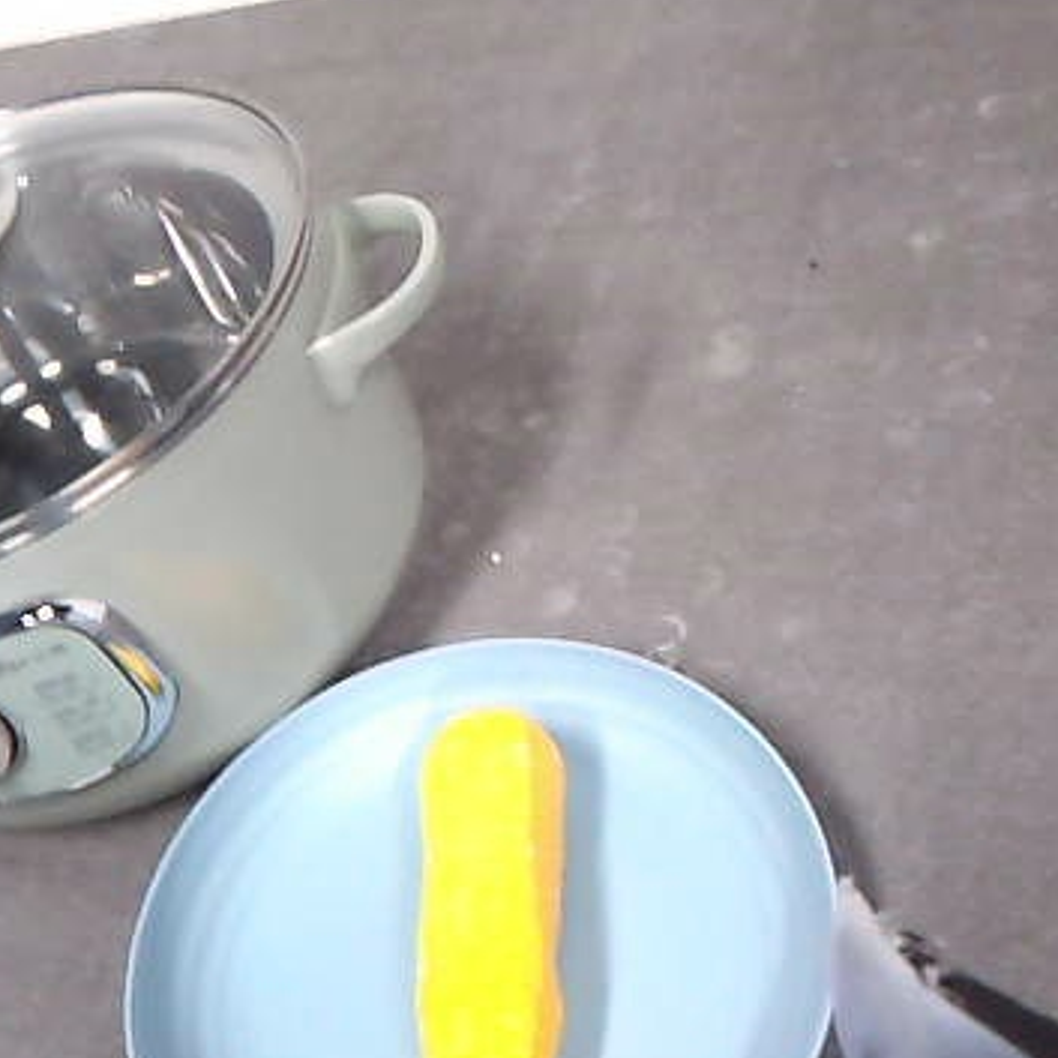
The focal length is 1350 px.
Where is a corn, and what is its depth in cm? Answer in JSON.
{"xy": [493, 768], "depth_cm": 38.3}
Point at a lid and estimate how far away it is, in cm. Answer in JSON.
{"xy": [1, 307], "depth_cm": 52.5}
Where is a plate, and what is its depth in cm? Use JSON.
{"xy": [274, 951], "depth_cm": 41.2}
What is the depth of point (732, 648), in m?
0.434
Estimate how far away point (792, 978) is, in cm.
35.2
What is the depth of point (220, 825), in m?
0.428
